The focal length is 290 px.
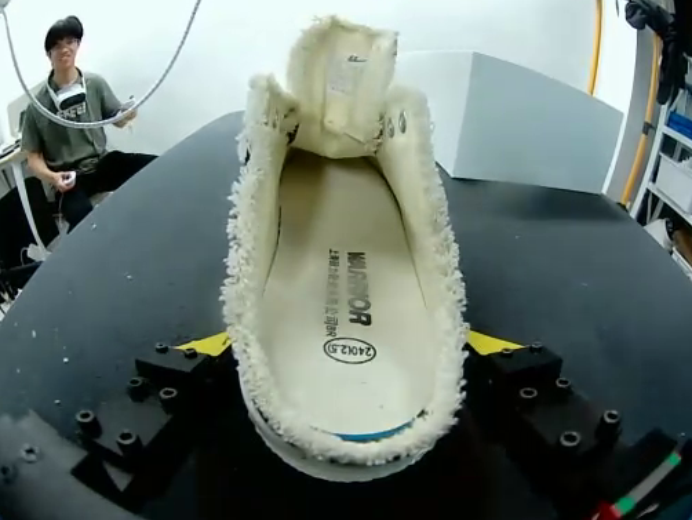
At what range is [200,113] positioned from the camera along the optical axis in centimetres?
128.3

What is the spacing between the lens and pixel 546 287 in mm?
159

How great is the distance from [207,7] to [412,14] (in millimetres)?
1036

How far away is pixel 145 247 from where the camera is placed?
17.1 centimetres

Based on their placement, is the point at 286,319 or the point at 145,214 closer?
the point at 286,319

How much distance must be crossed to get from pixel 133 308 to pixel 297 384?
114 millimetres

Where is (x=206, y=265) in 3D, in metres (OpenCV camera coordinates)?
(-0.084, 0.005, 0.162)

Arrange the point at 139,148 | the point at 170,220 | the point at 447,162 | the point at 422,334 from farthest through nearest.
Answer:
the point at 139,148 > the point at 447,162 > the point at 170,220 > the point at 422,334

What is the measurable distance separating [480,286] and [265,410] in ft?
0.467

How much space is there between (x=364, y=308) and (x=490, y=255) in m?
0.122

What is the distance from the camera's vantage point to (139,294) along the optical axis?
13.7 cm

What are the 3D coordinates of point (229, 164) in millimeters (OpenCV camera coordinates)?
(-131, -103, 294)

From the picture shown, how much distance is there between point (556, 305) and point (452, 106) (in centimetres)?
23.4

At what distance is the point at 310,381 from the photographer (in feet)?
0.265

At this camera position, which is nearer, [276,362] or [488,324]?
[276,362]

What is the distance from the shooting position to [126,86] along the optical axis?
111.3 centimetres

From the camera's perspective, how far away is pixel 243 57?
3.655 ft

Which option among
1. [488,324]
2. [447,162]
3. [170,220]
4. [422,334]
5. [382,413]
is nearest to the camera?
[382,413]

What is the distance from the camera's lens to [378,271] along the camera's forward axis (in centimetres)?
12.7

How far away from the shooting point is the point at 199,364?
7.3cm

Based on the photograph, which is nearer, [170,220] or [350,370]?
[350,370]

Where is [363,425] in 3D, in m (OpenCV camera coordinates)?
(0.004, 0.044, 0.068)

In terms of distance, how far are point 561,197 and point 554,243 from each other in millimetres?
137
